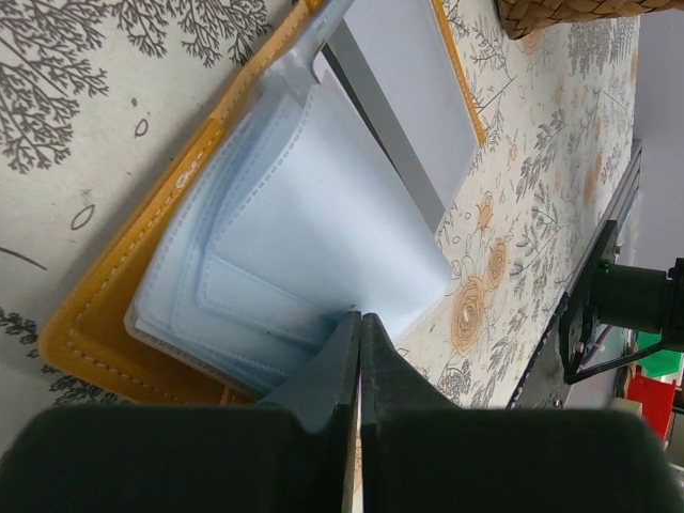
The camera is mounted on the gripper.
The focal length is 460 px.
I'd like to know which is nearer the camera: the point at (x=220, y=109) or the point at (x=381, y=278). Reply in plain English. Of the point at (x=381, y=278) and the point at (x=220, y=109), the one nearer the lens is the point at (x=220, y=109).
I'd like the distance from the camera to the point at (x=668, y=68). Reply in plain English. The image puts the point at (x=668, y=68) at a depth of 56.4 cm.
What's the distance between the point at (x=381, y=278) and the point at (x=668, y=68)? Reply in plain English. A straight line from the point at (x=381, y=278) to the point at (x=668, y=68) would be 63.5 cm long.
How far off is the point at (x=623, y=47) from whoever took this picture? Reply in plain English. The depth at the point at (x=623, y=47) is 46.2 cm.
